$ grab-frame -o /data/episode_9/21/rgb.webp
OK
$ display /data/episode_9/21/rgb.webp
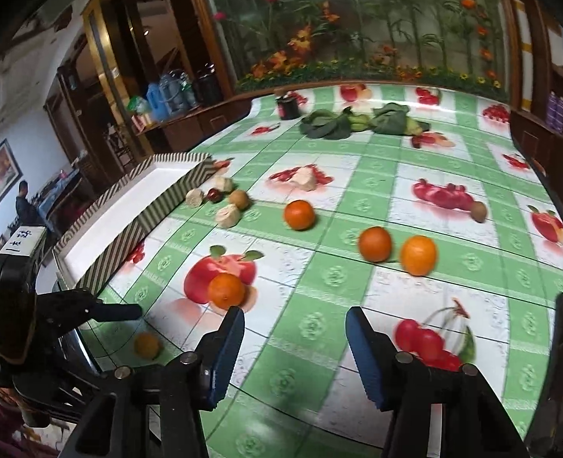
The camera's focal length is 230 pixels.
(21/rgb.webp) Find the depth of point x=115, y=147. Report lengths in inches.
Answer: ~134.2 in
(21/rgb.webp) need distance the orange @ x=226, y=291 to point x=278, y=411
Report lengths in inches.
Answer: ~4.1 in
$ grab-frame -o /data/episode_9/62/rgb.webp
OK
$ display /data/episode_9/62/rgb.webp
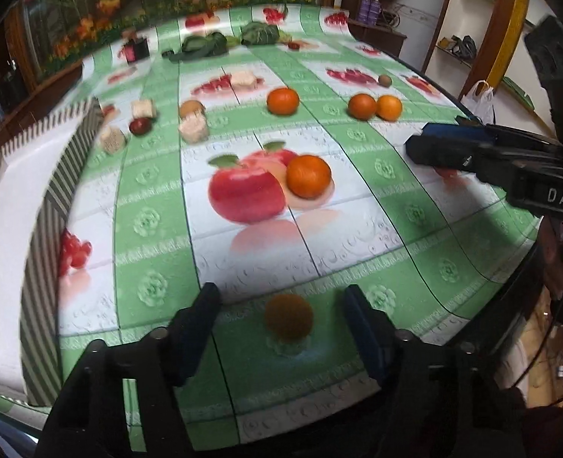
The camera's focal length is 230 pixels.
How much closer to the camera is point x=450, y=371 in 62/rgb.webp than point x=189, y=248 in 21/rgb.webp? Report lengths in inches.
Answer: 8.6 in
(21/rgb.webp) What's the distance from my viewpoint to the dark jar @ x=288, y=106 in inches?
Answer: ~22.1 in
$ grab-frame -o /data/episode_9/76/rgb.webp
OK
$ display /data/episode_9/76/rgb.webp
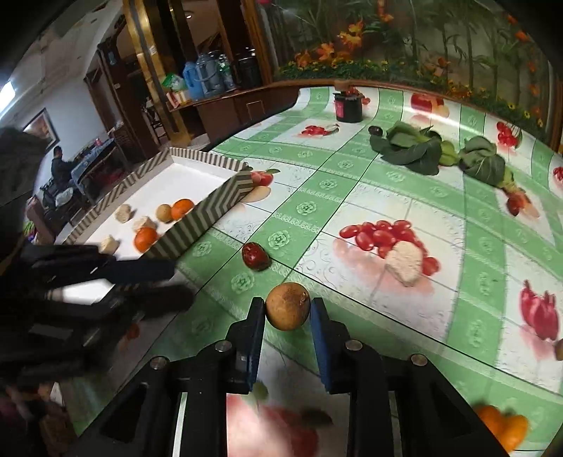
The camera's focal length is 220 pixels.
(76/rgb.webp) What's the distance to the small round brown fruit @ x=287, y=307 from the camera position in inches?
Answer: ~4.3 in
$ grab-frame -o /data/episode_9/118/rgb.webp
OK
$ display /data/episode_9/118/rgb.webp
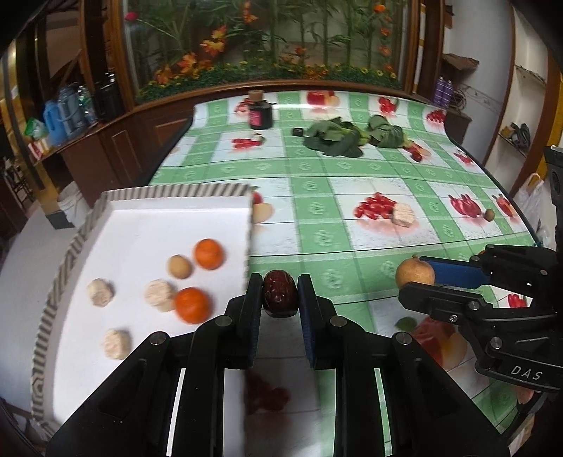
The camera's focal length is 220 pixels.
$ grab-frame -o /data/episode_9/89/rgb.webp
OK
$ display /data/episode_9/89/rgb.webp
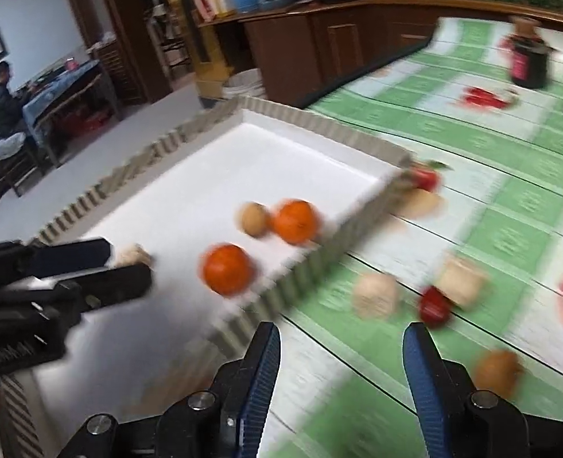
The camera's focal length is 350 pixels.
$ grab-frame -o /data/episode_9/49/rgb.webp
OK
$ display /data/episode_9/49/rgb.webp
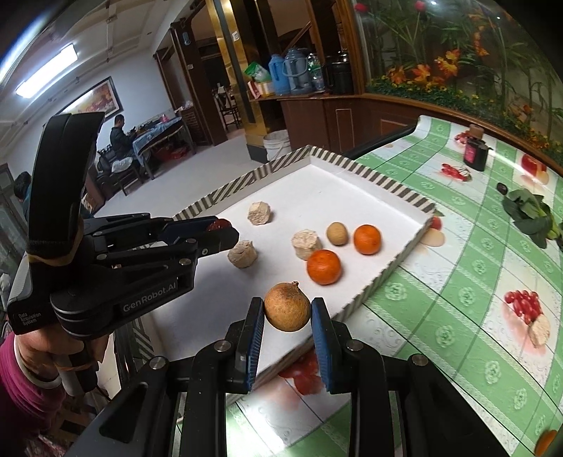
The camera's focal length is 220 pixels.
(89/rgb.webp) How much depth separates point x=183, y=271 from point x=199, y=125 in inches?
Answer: ~4.1 in
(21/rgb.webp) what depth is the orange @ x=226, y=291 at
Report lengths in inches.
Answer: ~7.3 in
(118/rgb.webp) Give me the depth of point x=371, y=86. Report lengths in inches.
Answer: ~41.9 in
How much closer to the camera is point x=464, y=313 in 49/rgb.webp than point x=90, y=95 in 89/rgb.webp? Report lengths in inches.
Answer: 124.0 in
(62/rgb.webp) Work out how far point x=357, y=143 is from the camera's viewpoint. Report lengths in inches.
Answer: ~8.2 in
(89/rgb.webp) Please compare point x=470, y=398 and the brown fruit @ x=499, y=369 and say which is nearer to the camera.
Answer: point x=470, y=398
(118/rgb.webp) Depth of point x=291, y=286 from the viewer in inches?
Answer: ~4.7 in
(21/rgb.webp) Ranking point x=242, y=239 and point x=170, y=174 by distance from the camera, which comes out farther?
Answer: point x=170, y=174
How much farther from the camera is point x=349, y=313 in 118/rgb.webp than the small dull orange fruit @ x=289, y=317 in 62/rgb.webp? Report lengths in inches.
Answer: 3.0 in
